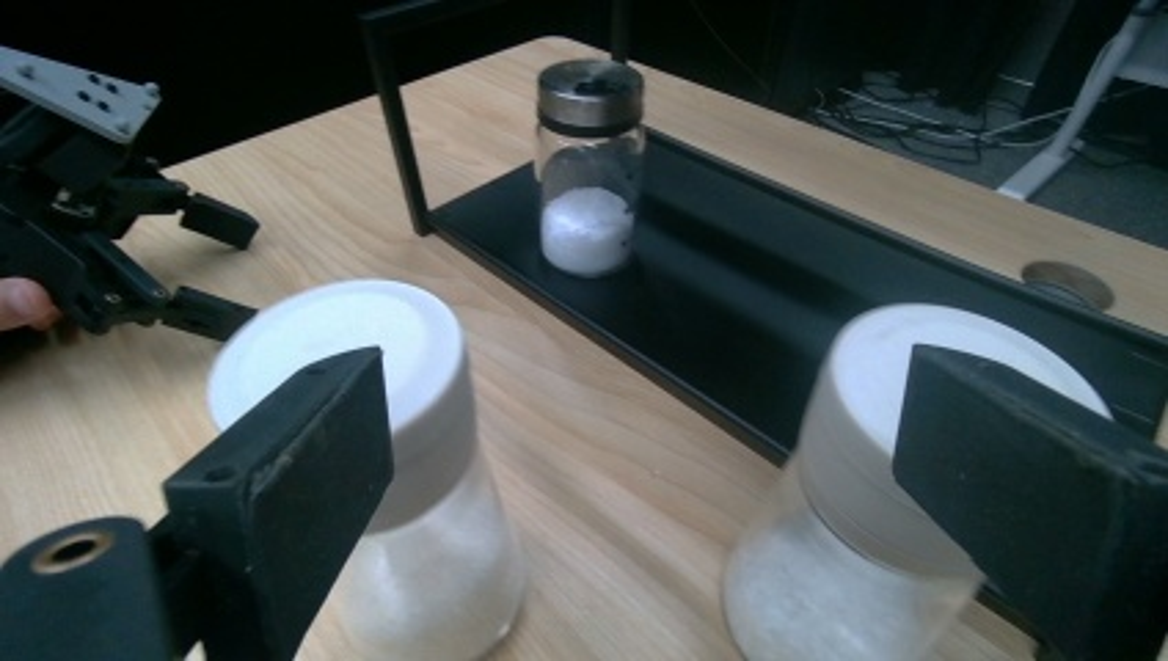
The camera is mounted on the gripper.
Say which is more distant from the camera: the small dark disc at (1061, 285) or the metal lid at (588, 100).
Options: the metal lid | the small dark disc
the small dark disc
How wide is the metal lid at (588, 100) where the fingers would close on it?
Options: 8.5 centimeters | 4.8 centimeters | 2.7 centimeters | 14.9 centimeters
4.8 centimeters
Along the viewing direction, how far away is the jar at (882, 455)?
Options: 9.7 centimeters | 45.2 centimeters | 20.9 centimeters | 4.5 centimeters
9.7 centimeters
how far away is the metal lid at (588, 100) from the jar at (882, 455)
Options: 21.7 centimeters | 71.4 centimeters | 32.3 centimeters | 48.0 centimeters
21.7 centimeters
